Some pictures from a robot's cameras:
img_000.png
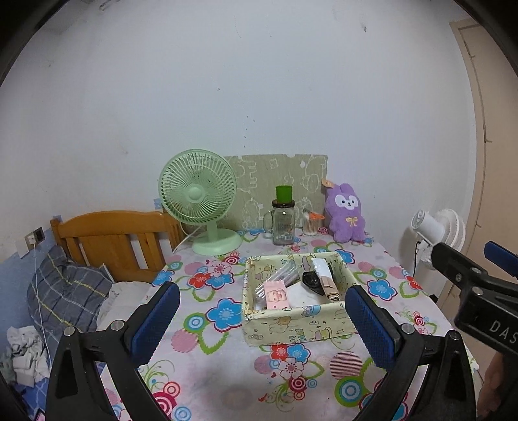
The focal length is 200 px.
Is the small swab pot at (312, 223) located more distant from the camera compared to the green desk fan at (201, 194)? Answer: yes
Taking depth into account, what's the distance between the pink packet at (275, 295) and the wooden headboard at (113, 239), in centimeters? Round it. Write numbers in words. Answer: eighty-two centimetres
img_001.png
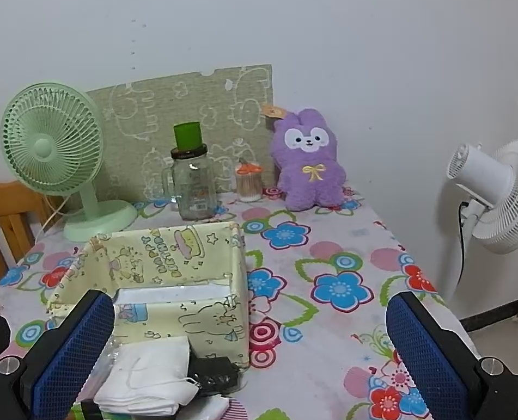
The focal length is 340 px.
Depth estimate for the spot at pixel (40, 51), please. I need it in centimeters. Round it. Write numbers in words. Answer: sixty-one centimetres
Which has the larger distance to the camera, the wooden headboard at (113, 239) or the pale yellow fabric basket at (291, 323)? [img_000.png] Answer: the wooden headboard
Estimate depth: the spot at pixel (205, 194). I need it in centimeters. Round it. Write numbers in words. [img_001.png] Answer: sixty-four centimetres
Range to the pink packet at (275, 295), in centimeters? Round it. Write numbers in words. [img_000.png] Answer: thirty-four centimetres
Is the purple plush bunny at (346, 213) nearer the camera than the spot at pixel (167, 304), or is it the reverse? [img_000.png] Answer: the spot at pixel (167, 304)
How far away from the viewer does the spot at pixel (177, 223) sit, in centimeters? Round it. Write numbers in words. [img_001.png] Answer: sixty-six centimetres
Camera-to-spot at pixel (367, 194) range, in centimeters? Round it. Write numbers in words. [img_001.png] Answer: eighty-one centimetres
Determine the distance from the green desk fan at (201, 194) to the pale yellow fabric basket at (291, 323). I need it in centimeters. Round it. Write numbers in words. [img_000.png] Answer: thirty-seven centimetres
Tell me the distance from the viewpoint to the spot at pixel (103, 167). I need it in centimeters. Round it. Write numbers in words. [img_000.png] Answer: sixty-four centimetres
